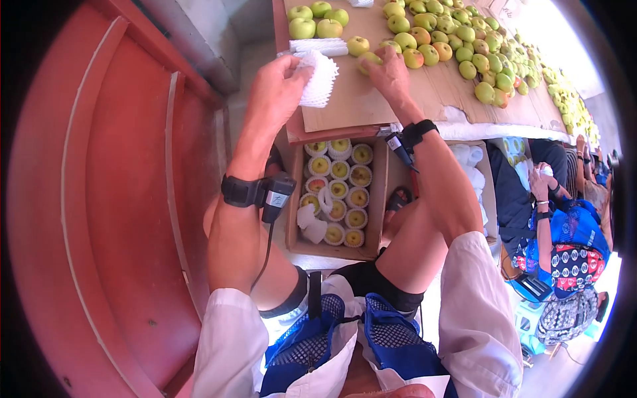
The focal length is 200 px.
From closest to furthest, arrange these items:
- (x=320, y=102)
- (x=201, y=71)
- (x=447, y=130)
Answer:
1. (x=320, y=102)
2. (x=447, y=130)
3. (x=201, y=71)

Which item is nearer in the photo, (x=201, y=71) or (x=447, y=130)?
(x=447, y=130)

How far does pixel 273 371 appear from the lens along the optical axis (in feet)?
0.703

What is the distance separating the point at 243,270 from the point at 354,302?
0.865ft

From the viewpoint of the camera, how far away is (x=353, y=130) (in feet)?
1.329

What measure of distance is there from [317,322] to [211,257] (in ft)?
0.716

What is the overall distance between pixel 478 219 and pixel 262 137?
32.7cm

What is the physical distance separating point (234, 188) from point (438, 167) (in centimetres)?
29.0

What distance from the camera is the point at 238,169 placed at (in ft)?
0.731

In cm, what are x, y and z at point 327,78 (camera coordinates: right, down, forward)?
(1.6, -18.5, 25.2)

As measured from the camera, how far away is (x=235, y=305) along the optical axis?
0.260 m

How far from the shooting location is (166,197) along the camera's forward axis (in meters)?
0.417

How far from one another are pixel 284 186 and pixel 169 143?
411 mm

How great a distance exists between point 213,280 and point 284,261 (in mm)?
196

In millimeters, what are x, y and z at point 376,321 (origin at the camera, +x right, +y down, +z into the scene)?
(99, 189, 284)

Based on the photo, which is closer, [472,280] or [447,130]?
[472,280]

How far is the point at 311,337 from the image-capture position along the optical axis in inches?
11.11

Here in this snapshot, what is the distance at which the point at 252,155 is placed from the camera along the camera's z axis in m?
0.221

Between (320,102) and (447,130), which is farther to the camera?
(447,130)

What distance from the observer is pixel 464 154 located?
1.888 feet

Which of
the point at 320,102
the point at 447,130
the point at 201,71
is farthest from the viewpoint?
the point at 201,71

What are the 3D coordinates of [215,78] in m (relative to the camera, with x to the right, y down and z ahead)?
(-0.410, -0.518, 0.632)

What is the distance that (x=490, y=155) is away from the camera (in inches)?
21.41
